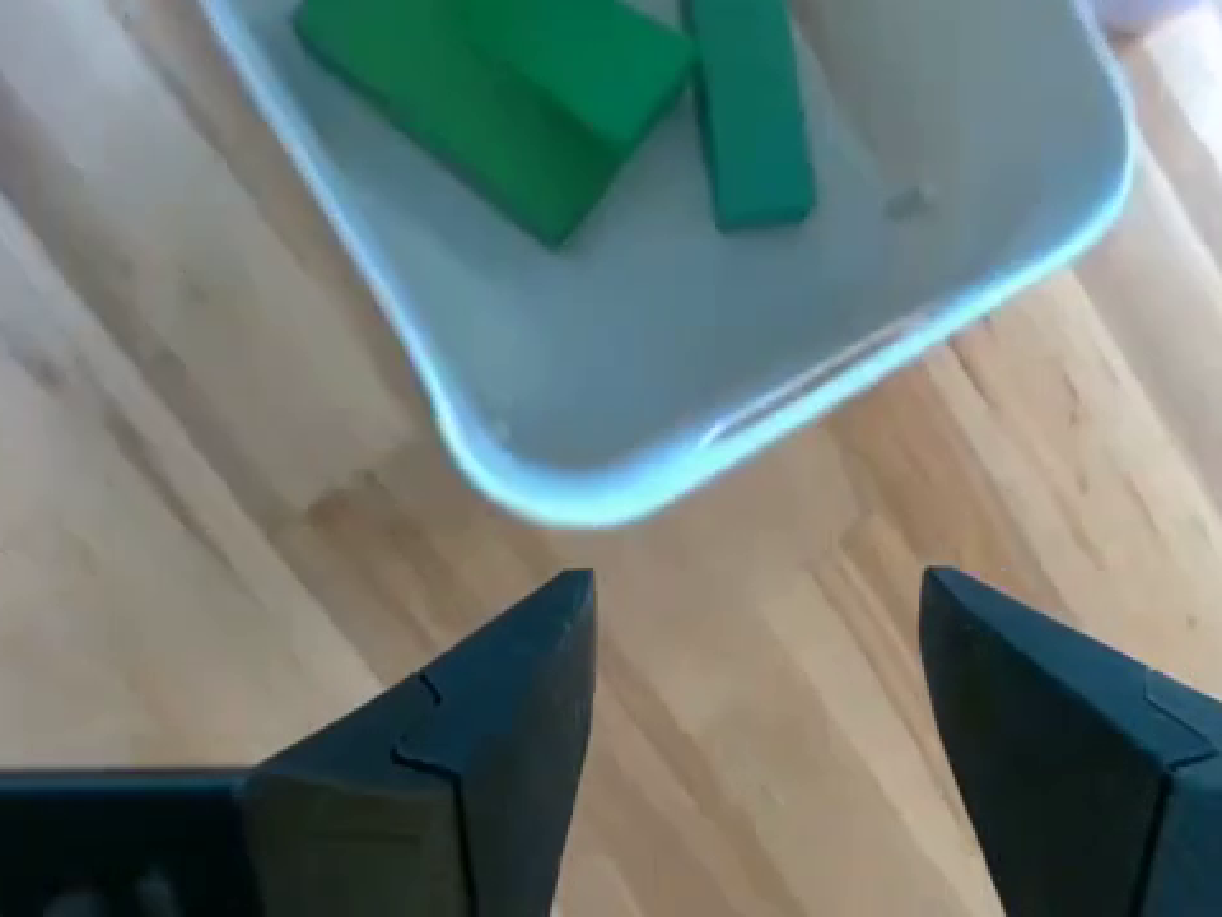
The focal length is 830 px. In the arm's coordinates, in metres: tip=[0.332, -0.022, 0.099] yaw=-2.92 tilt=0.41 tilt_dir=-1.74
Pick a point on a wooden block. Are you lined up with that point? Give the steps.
Wooden block: at (752, 110)
Where the gripper would land: (661, 539)
Offset right in the picture ≈ 0.020 m
Offset up in the picture ≈ 0.109 m
Picture right, in the arm's axes = (cos(yaw), sin(yaw)) = (cos(-2.92), sin(-2.92)) = (-0.976, -0.220)
Picture up, in the arm's axes = (-sin(yaw), cos(yaw)) = (0.220, -0.976)
Move = offset right · picture right + offset up · picture up = 0.020 · (-0.976, -0.220) + 0.109 · (0.220, -0.976) = (0.004, -0.111) m
Goal = tip + move = (0.332, -0.022) + (0.004, -0.111) = (0.336, -0.133) m
Distance to move = √(0.004² + (-0.111)²) = 0.111 m
Lined up (within 0.02 m)? 0.111 ≥ 0.02, so no
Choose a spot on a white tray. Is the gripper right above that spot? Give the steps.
White tray: at (627, 357)
Where the gripper would land: (661, 539)
Offset right in the picture ≈ -0.010 m
Offset up in the picture ≈ 0.047 m
Picture right, in the arm's axes = (cos(yaw), sin(yaw)) = (cos(-2.92), sin(-2.92)) = (-0.976, -0.220)
Picture up, in the arm's axes = (-sin(yaw), cos(yaw)) = (0.220, -0.976)
Move = offset right · picture right + offset up · picture up = -0.010 · (-0.976, -0.220) + 0.047 · (0.220, -0.976) = (0.020, -0.044) m
Goal = tip + move = (0.332, -0.022) + (0.020, -0.044) = (0.352, -0.066) m
Distance to move = √(0.020² + (-0.044)²) = 0.048 m
Lined up (within 0.02 m)? 0.048 ≥ 0.02, so no
